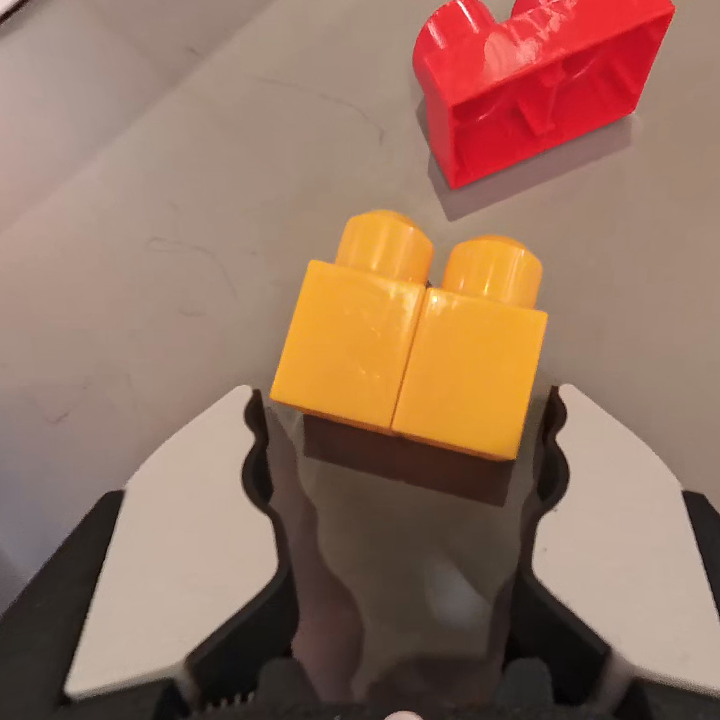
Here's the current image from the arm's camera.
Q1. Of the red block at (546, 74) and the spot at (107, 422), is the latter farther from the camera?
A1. Yep.

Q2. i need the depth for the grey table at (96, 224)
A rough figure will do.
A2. 18 cm.

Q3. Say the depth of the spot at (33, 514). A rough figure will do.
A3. 16 cm.

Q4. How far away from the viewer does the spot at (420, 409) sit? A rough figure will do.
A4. 11 cm.

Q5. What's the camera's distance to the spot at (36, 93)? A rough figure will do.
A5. 20 cm.

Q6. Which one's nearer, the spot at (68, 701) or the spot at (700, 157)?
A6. The spot at (68, 701).

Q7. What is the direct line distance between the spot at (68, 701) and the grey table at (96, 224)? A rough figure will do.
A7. 16 cm.

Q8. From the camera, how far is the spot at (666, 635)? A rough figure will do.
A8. 5 cm.

